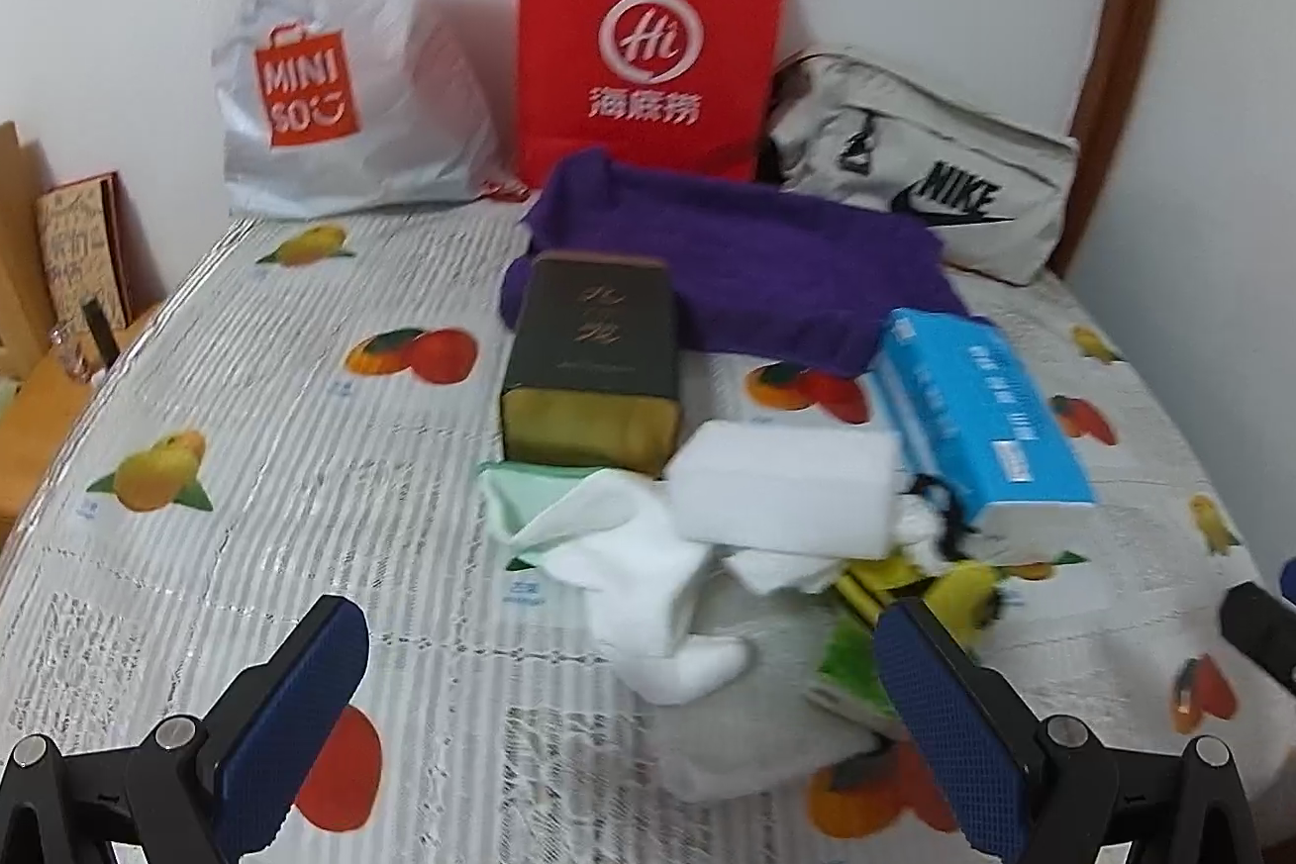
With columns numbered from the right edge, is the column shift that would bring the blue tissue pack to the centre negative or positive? positive
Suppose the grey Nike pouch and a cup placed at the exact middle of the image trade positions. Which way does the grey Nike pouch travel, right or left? left
